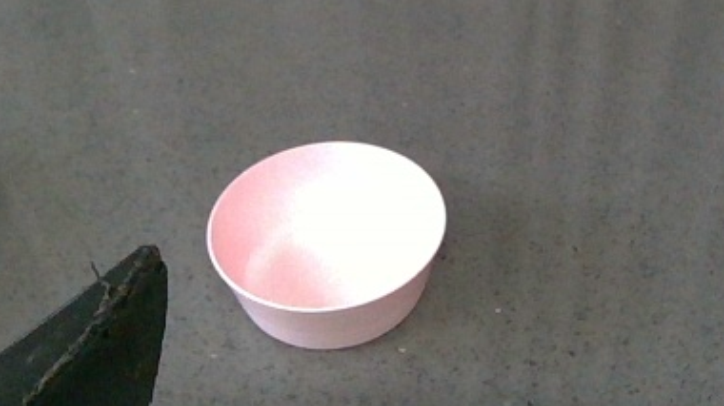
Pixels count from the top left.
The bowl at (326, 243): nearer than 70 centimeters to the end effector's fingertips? Yep.
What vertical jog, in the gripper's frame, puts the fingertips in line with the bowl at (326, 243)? 21.0 centimeters down.
